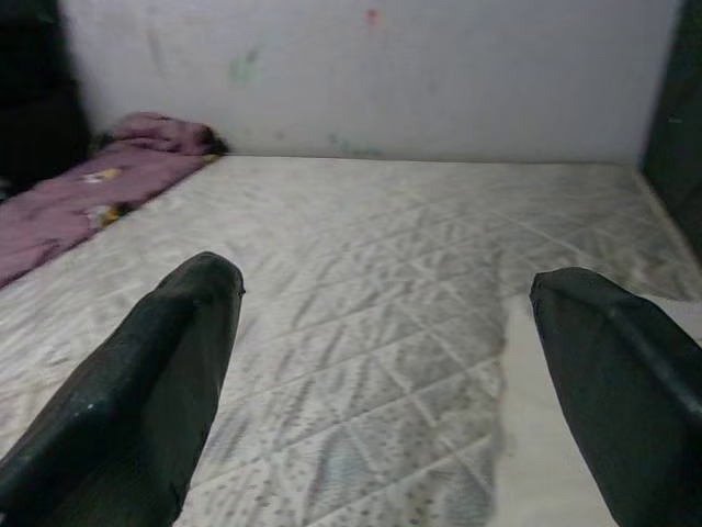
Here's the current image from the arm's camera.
Query: Would you say the spot at pixel column 653, row 65 sits under 18 inches away from the camera? True or false?
Result: False
Query: Would you say the spot at pixel column 169, row 338 sits under 4.1 inches away from the camera? True or false?
Result: True
Query: Would you say the spot at pixel column 328, row 438 sits under 30 inches away from the camera? True or false?
Result: True
Query: Would you say the spot at pixel column 238, row 435 sits under 50 inches away from the camera? True or false?
Result: True
Query: Would you say the spot at pixel column 43, row 413 sits under 4.8 inches away from the camera? True or false?
Result: True
Query: Would you say the spot at pixel column 160, row 236 sits under 80 inches away from the camera? True or false?
Result: True
Query: Report the depth value at the spot at pixel column 467, row 470. (in inches) Just the number.
Result: 19.8
